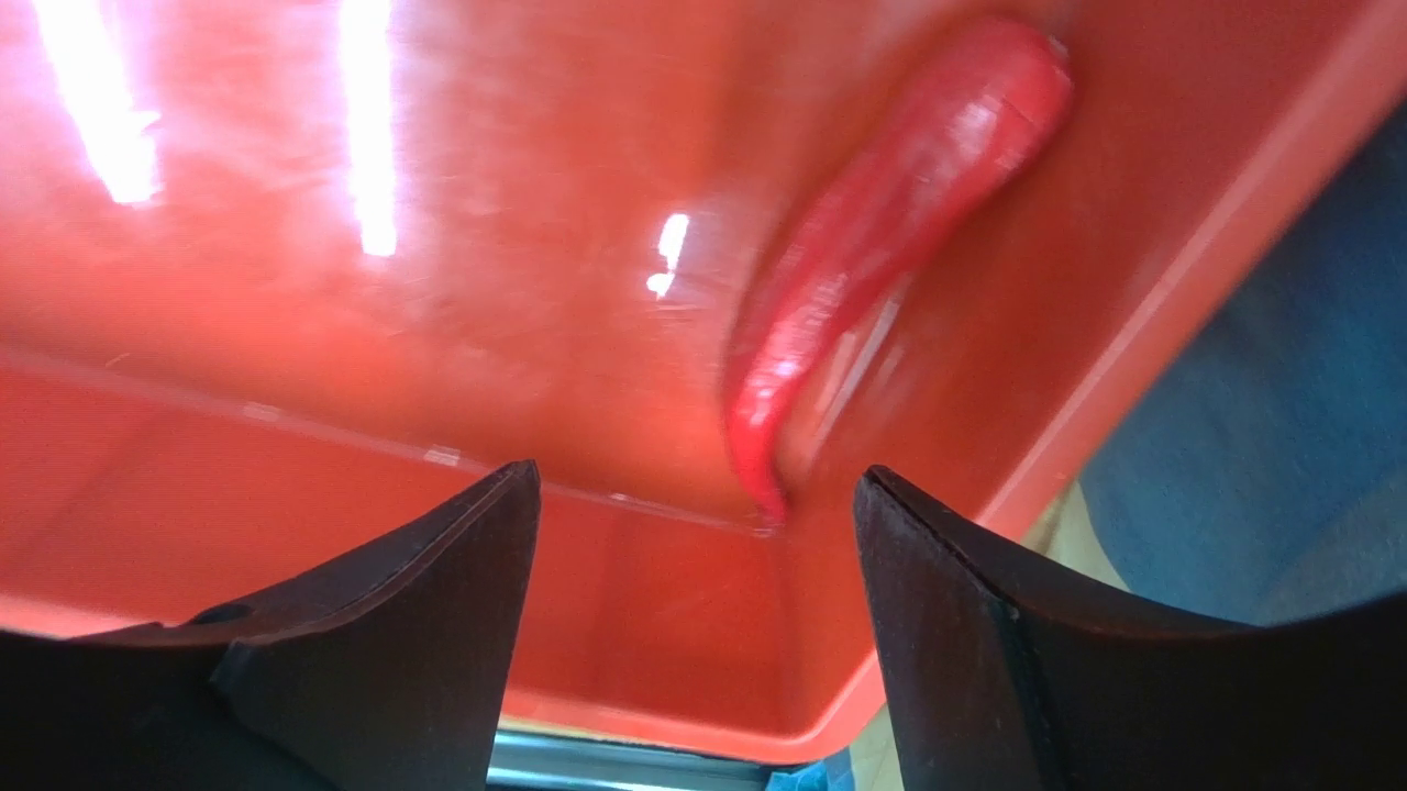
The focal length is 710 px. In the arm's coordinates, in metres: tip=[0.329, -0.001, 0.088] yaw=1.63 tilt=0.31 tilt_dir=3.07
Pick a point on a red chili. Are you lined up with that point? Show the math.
Red chili: pixel (892, 215)
Where the gripper would land: (684, 320)
Error right in the image ≈ 0.049 m
Error up in the image ≈ 0.040 m
Image right, in the arm's axes = (cos(yaw), sin(yaw)) = (cos(1.63), sin(1.63)) = (-0.059, 0.998)
Image up, in the arm's axes = (-sin(yaw), cos(yaw)) = (-0.998, -0.059)
Move = error right × image right + error up × image up = 0.049 × (-0.059, 0.998) + 0.040 × (-0.998, -0.059) = (-0.043, 0.047) m
Goal = tip + move = (0.329, -0.001) + (-0.043, 0.047) = (0.286, 0.046) m
Length of the move = √((-0.043)² + 0.047²) = 0.064 m
Lined up (within 0.02 m)? 0.064 ≥ 0.02, so no
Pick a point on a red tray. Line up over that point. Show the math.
Red tray: pixel (332, 329)
Where the gripper would land: (684, 320)
Error right in the image ≈ -0.104 m
Error up in the image ≈ 0.000 m
Image right, in the arm's axes = (cos(yaw), sin(yaw)) = (cos(1.63), sin(1.63)) = (-0.059, 0.998)
Image up, in the arm's axes = (-sin(yaw), cos(yaw)) = (-0.998, -0.059)
Move = error right × image right + error up × image up = -0.104 × (-0.059, 0.998) + 0.000 × (-0.998, -0.059) = (0.006, -0.104) m
Goal = tip + move = (0.329, -0.001) + (0.006, -0.104) = (0.335, -0.105) m
Length of the move = √(0.006² + (-0.104)²) = 0.104 m
Lined up before moving (within 0.02 m)? 0.104 ≥ 0.02, so no
